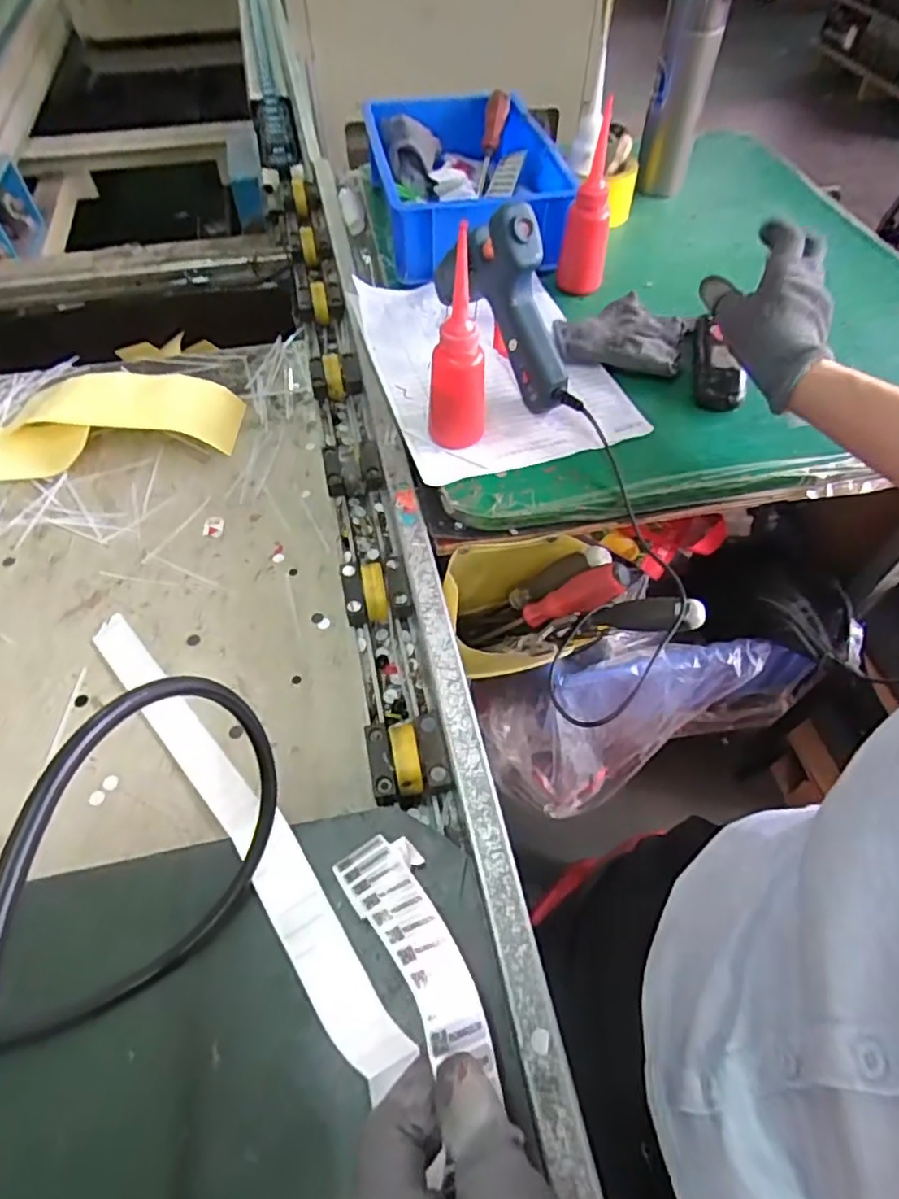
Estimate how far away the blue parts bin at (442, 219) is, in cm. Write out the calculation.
Edge pixels: (373, 181), (578, 181)
True span: about 24.1 cm
Span in pixels = 578 - 373 = 205 px
Focal length: about 630 px
Depth = focal length * true span / span in pixels = 630 * 24.1 / 205 = 74.1 cm
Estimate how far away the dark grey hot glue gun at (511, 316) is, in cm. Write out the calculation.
Edge pixels: (501, 205), (541, 414)
True span: about 18.6 cm
Span in pixels = sqrt((541 - 501)^2 + (414 - 205)^2) = 213 px
Depth = focal length * true span / span in pixels = 630 * 18.6 / 213 = 55.0 cm
